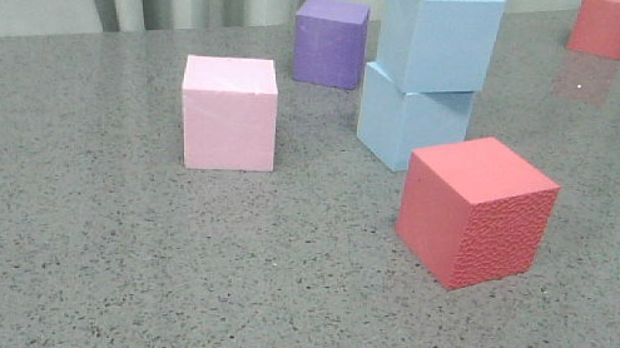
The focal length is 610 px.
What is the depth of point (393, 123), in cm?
44.1
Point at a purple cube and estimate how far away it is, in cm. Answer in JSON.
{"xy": [330, 24], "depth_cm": 53.9}
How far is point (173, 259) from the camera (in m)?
0.355
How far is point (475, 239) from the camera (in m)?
0.336
